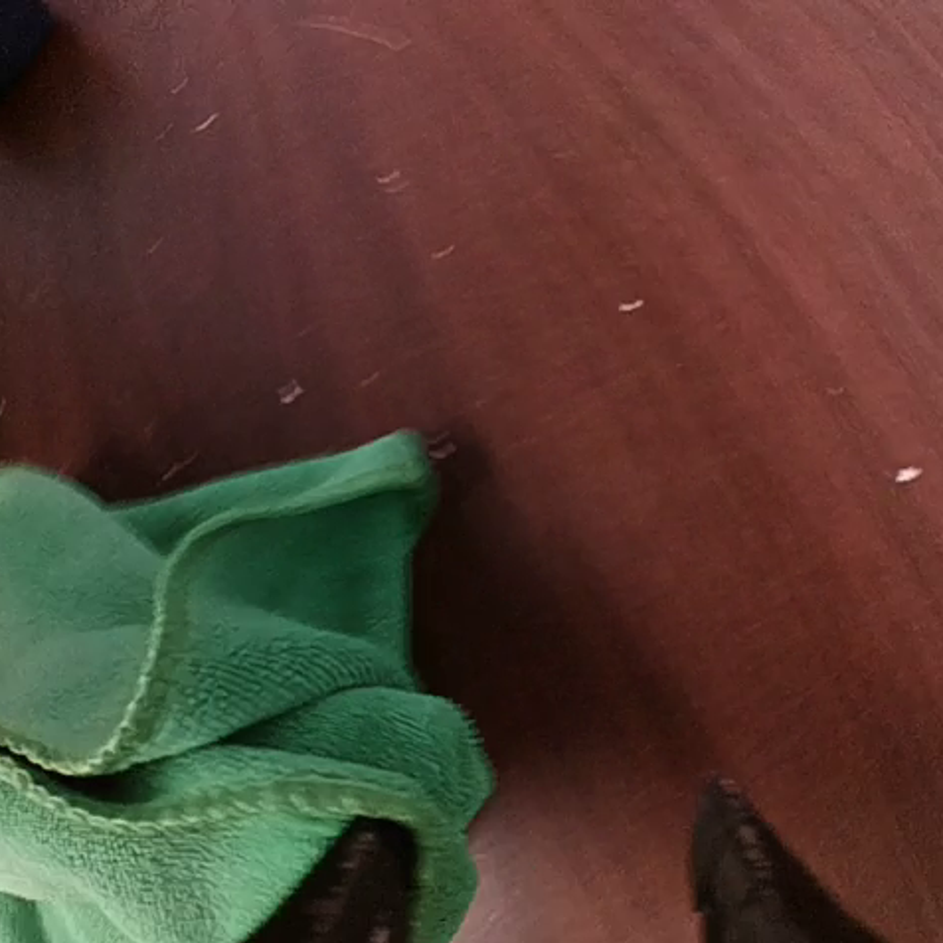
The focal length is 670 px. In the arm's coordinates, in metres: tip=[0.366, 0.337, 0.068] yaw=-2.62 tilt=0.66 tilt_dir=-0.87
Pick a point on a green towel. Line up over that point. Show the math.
Green towel: pixel (161, 692)
Spot straight below the gripper: (584, 762)
Error right in the picture ≈ -0.052 m
Error up in the picture ≈ 0.020 m
Picture right, in the arm's axes = (cos(yaw), sin(yaw)) = (cos(-2.62), sin(-2.62)) = (-0.867, -0.498)
Picture up, in the arm's axes = (-sin(yaw), cos(yaw)) = (0.498, -0.867)
Move = error right × picture right + error up × picture up = -0.052 × (-0.867, -0.498) + 0.020 × (0.498, -0.867) = (0.055, 0.009) m
New position = tip + move = (0.366, 0.337) + (0.055, 0.009) = (0.421, 0.346) m
Length of the move = √(0.055² + 0.009²) = 0.056 m
Lined up before the move (within 0.02 m)? 0.056 ≥ 0.02, so no
